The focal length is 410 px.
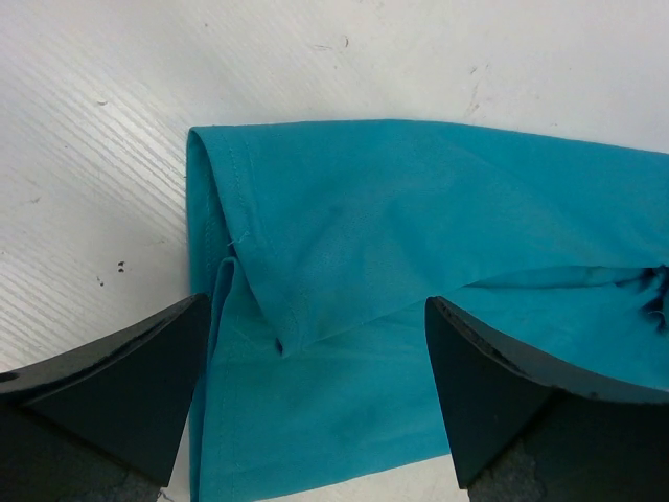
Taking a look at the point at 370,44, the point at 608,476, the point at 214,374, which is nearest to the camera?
the point at 608,476

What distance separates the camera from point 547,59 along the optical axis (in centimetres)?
28.4

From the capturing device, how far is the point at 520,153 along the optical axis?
0.274 meters

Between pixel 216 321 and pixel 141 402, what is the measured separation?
0.103 meters

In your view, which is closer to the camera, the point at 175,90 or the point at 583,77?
the point at 175,90

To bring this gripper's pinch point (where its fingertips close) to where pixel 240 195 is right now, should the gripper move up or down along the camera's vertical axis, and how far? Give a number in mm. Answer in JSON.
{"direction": "up", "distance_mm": 45}

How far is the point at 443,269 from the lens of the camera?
0.791ft

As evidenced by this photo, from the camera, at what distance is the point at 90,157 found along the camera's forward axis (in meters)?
0.175

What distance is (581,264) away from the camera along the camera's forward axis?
29.6 cm

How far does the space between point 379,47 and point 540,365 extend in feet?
0.661

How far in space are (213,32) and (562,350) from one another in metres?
0.319

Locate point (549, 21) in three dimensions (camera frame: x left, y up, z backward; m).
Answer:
(-0.150, 0.162, -0.282)

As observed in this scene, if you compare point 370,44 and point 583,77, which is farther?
point 583,77

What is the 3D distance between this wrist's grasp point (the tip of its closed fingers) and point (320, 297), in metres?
0.059

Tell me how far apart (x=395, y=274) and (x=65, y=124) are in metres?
0.170

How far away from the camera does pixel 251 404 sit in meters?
0.211

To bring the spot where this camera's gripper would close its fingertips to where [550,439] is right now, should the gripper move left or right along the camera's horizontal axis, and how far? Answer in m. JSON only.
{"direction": "right", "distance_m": 0.039}

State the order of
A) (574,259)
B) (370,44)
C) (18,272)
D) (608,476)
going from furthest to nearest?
(574,259) → (370,44) → (18,272) → (608,476)

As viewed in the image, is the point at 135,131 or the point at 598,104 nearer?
the point at 135,131

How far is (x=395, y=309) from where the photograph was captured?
0.226m

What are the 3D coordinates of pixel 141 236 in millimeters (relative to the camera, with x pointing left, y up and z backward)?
(87, 9, -187)

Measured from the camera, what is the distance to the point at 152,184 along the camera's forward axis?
18.7 cm

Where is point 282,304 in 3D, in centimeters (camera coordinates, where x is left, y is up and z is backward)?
(2.4, -2.4, -20.0)

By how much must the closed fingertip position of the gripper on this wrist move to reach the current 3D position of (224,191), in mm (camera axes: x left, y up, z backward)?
(43, 46, -35)

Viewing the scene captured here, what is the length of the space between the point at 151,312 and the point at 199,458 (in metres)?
0.077

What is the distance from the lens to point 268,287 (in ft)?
0.647

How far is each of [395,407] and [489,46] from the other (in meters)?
0.236
